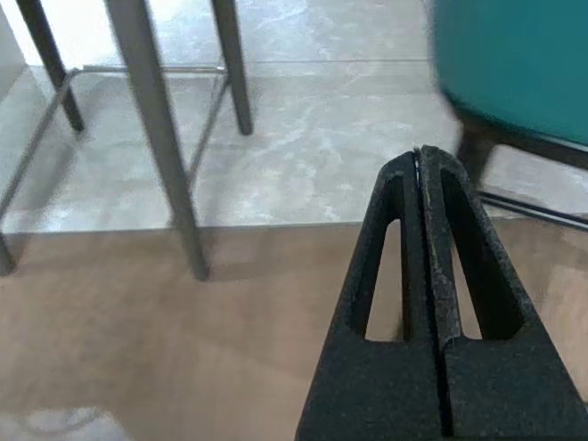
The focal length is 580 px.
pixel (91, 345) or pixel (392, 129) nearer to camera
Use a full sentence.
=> Between pixel (91, 345) and pixel (392, 129), the lens is nearest to pixel (91, 345).
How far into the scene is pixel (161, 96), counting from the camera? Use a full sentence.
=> The distance from the camera to pixel (161, 96) comes out to 0.78 m.
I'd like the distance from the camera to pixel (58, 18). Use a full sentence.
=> The estimated depth of pixel (58, 18) from the camera is 1.75 m.
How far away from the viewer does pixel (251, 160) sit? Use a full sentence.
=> Along the camera's viewing axis, pixel (251, 160) is 1.26 m out.
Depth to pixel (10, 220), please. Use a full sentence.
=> The photo places pixel (10, 220) at a depth of 1.18 m.
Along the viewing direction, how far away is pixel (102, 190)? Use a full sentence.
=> The camera depth at pixel (102, 190) is 1.22 m.
